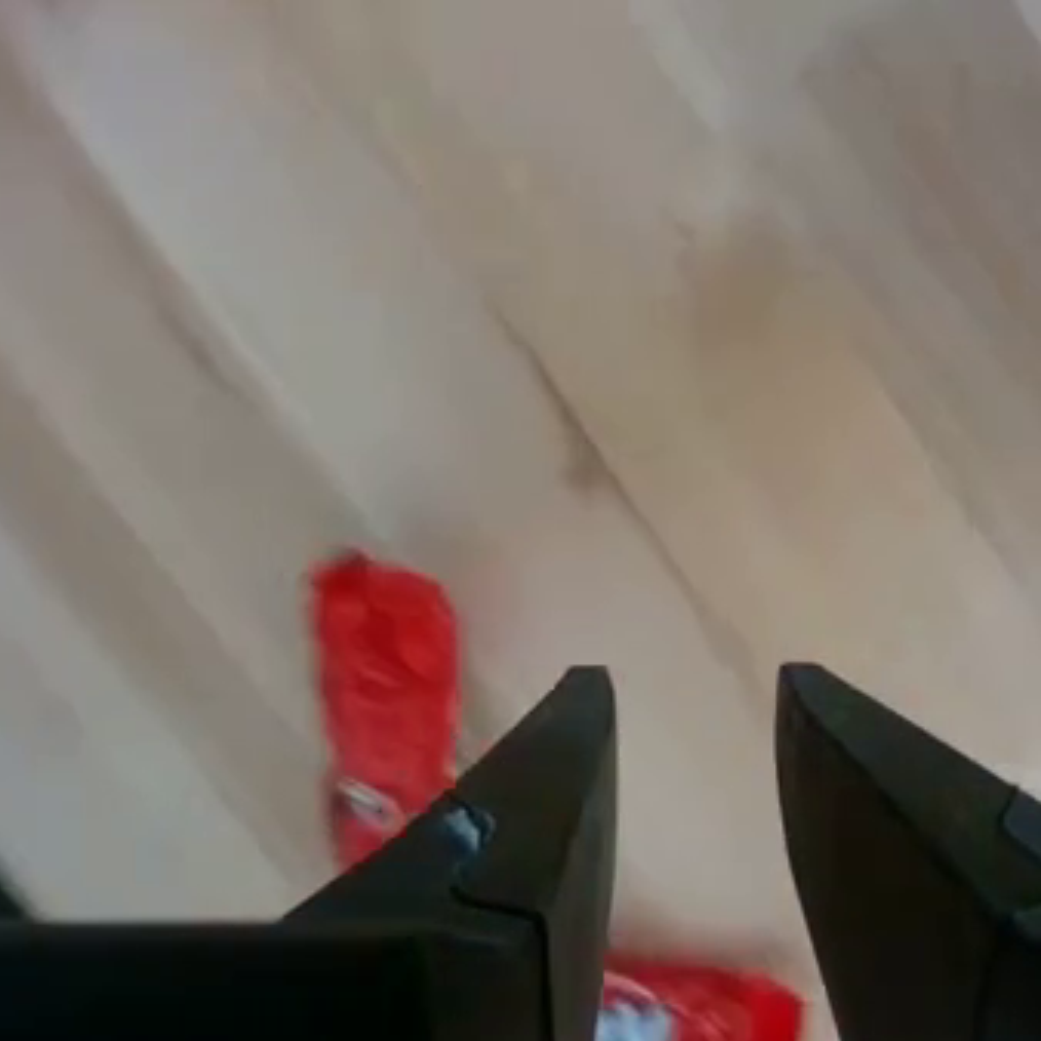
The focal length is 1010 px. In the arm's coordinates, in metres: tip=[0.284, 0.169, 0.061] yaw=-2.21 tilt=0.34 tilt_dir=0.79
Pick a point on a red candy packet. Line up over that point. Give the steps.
Red candy packet: pixel (700, 1020)
Going straight down, the gripper lands at: (817, 544)
Gap right in the picture: about -0.014 m
Gap up in the picture: about -0.089 m
Picture right, in the arm's axes = (cos(yaw), sin(yaw)) = (cos(-2.21), sin(-2.21)) = (-0.597, -0.803)
Picture up, in the arm's axes = (-sin(yaw), cos(yaw)) = (0.803, -0.597)
Move = gap right * picture right + gap up * picture up = -0.014 * (-0.597, -0.803) + (-0.089) * (0.803, -0.597) = (-0.063, 0.064) m
Goal = tip + move = (0.284, 0.169) + (-0.063, 0.064) = (0.221, 0.233) m
Distance to move = sqrt((-0.063)^2 + 0.064^2) = 0.090 m
Lined up before moving (within 0.02 m)? 0.090 >= 0.02, so no
